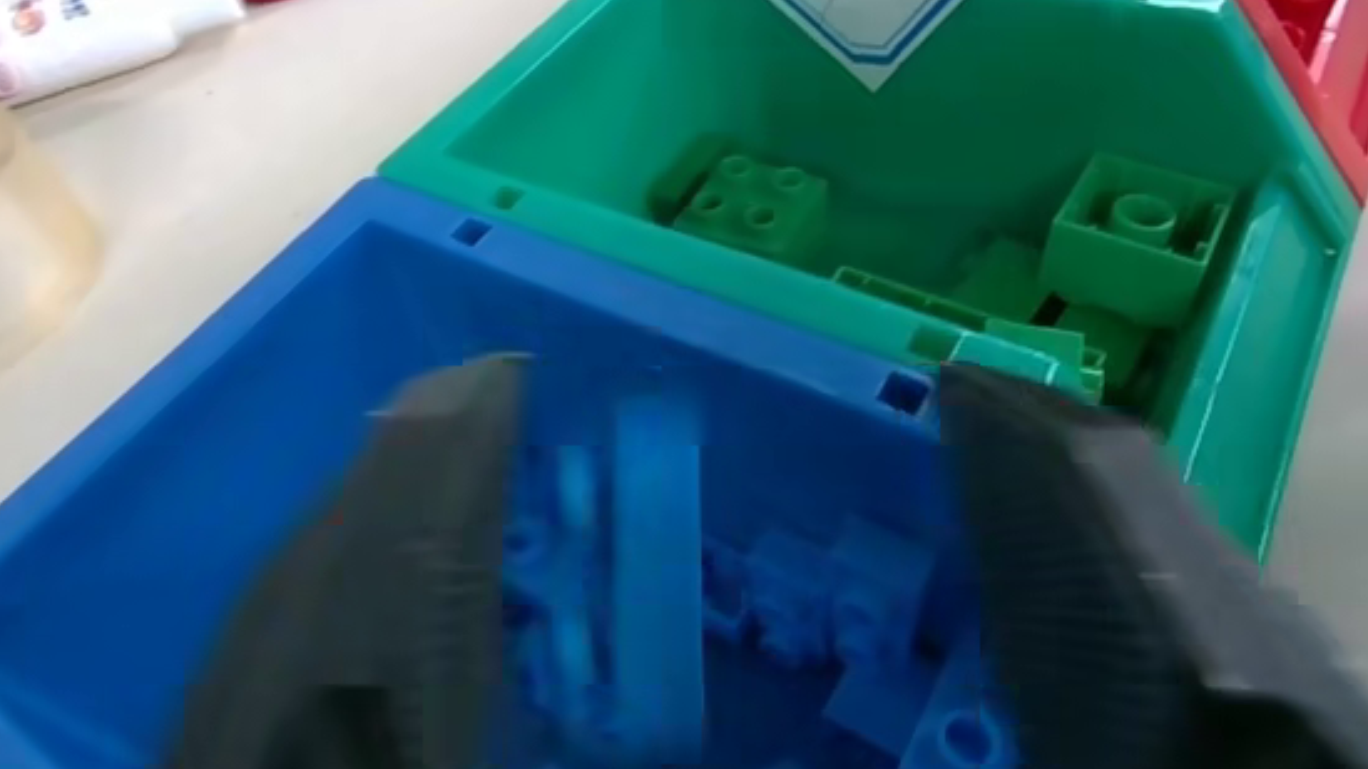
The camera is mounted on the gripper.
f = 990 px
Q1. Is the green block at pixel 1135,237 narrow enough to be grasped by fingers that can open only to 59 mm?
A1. Yes

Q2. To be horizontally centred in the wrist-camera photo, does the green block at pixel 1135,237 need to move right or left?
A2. Left

